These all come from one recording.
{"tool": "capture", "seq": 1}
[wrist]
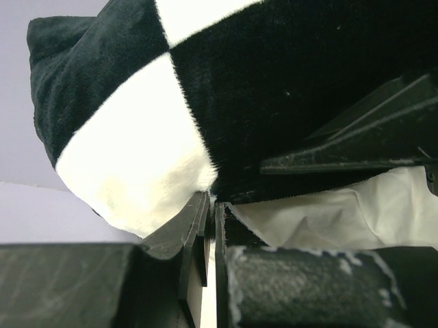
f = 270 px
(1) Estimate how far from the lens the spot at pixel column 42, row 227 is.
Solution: 0.646 m.
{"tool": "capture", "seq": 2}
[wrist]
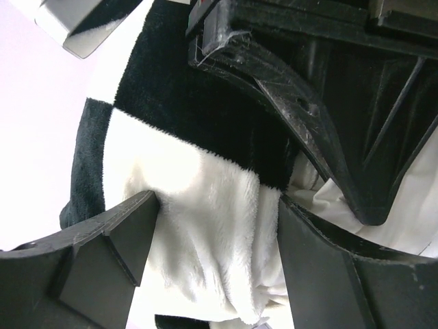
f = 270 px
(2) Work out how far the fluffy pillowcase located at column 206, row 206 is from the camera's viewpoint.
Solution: 0.136 m.
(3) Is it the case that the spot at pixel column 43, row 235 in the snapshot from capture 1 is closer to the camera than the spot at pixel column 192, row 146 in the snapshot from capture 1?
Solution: No.
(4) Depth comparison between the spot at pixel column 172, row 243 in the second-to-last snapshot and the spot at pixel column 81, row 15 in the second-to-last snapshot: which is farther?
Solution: The spot at pixel column 81, row 15 in the second-to-last snapshot.
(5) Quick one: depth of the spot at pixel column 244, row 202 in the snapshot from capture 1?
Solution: 0.137 m.
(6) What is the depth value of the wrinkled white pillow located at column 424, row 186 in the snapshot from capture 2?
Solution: 0.136 m.
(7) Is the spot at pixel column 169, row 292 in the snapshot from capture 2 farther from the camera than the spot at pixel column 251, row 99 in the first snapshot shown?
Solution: Yes.
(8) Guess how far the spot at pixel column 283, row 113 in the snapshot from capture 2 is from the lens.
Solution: 0.106 m.
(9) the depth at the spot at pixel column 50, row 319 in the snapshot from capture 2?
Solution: 0.066 m.
